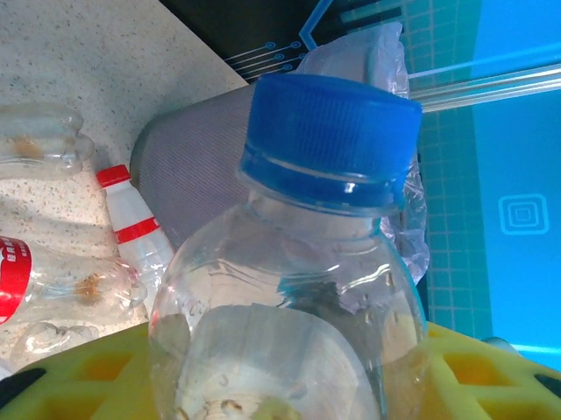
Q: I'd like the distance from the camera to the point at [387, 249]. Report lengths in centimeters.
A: 7.5 centimeters from the camera.
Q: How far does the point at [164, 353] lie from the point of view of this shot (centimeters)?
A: Somewhere near 6.6 centimeters.
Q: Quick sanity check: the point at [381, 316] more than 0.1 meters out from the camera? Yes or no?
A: No
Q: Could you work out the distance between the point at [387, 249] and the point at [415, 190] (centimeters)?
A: Around 42.7 centimeters, point to point.
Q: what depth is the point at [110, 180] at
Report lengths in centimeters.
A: About 33.8 centimeters.
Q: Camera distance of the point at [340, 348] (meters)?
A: Estimated at 0.061 meters.
